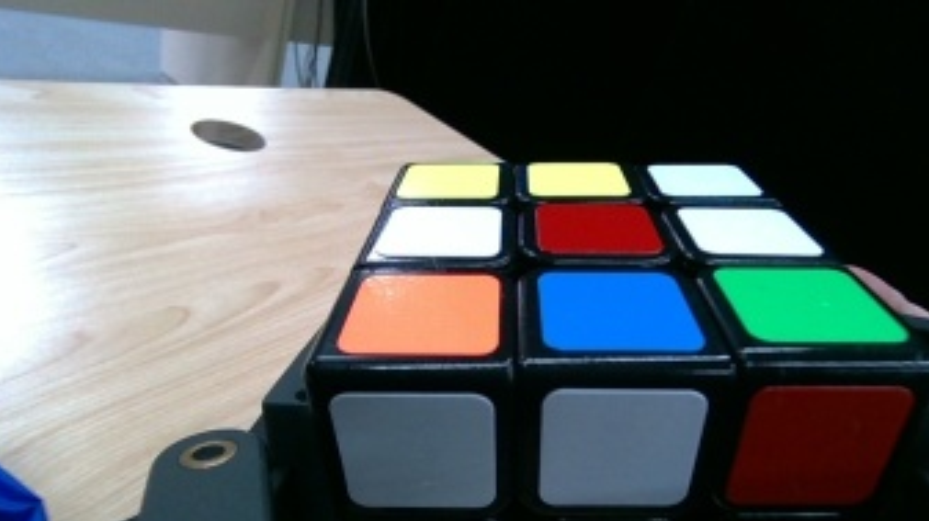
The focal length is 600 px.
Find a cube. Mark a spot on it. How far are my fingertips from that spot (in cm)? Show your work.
Where the fingertips would meet: at (562, 341), depth ≈ 11.2 cm
Cube: at (616, 414), depth ≈ 6.3 cm
Ahead = object depth - fingertip depth = 6.3 - 11.2 = -4.9 cm
Right of the fingertips ≈ 0.1 cm
Down from the fingertips ≈ 0.7 cm
Total distance = √(ahead² + right² + down²) = √((-4.9)² + 0.1² + 0.7²) = 5.0 cm
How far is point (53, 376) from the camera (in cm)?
22.1
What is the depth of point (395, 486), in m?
0.069
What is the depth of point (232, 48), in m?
1.635
